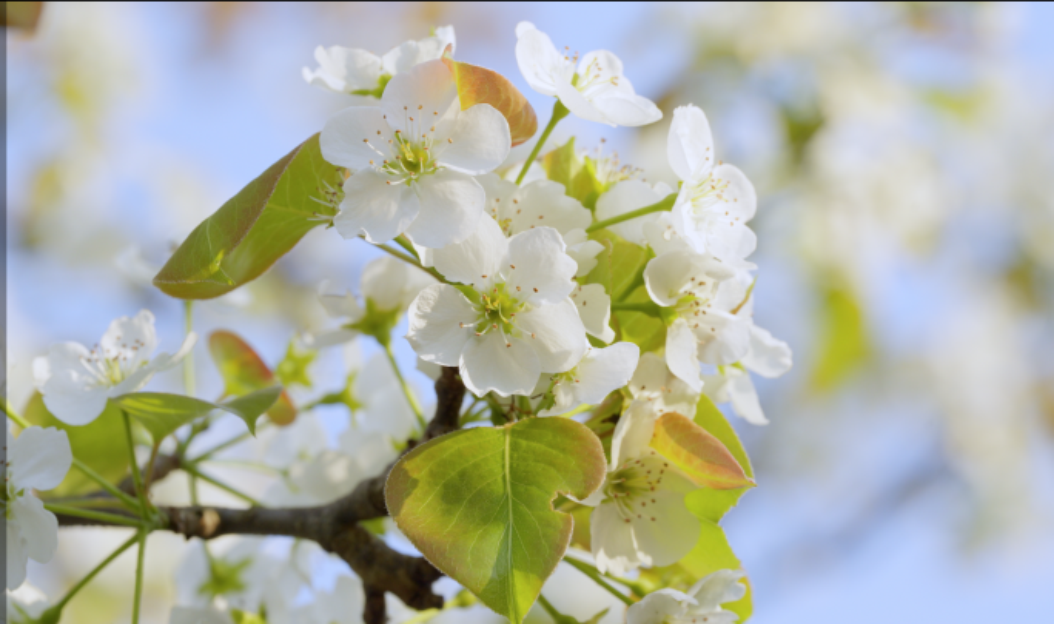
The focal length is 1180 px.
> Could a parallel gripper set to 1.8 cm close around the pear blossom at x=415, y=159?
No
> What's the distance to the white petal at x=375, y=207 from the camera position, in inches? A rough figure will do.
8 in
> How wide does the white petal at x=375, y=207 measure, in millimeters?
14 mm
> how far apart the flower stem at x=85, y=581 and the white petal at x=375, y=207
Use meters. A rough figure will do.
0.09 m
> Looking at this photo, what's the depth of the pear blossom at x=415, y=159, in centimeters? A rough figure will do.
20 cm
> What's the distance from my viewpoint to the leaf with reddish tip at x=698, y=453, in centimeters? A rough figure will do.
20 cm
